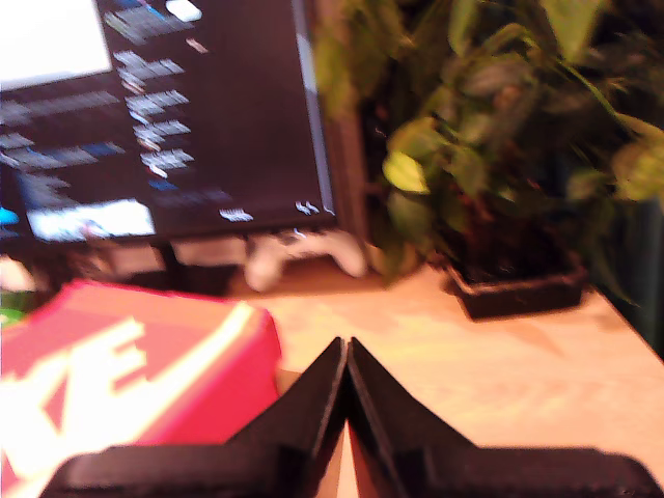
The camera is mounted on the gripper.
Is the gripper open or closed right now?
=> The gripper is closed, with its fingertips meeting.
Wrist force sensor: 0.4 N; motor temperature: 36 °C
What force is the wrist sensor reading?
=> 0.4 N
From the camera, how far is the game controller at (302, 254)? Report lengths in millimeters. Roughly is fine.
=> 640
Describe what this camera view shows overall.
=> The view is of a light wooden desk, slightly blurred, with a dark monitor showing lines of text at the back left and a leafy potted plant at the back right. A red box with large white lettering sits at the left, and a white game controller lies near the monitor. Dark gripper fingers reach in from the bottom edge.
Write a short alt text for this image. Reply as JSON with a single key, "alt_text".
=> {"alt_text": "Blurry robot gripper view of a wooden desk with a red box, a monitor, a white game controller and a potted plant"}
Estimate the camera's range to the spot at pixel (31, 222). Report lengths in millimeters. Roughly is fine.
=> 555
